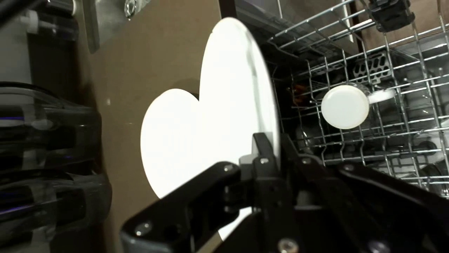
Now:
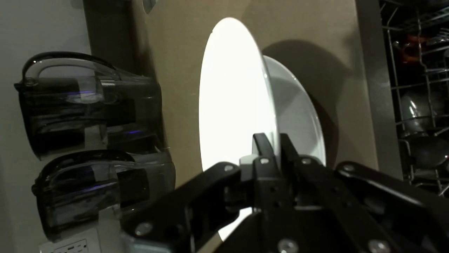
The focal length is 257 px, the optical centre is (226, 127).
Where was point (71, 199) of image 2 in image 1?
[5, 217]
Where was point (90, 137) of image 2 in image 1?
[28, 161]
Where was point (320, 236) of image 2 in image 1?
on the gripper
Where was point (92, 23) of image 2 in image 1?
[34, 58]
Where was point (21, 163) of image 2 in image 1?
out of view
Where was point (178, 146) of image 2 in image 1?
[115, 167]
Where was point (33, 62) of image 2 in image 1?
out of view
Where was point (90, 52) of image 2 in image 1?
[32, 83]
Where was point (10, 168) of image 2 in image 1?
out of view
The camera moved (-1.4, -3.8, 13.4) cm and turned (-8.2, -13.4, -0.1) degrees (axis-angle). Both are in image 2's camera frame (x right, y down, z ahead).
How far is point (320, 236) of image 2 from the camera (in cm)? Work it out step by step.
In image 1: it moves with the camera, so can't triangulate
Estimated depth ≈ 8.4 cm
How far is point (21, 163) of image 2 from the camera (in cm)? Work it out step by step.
In image 1: out of view, so can't triangulate
Estimated depth ≈ 59.5 cm
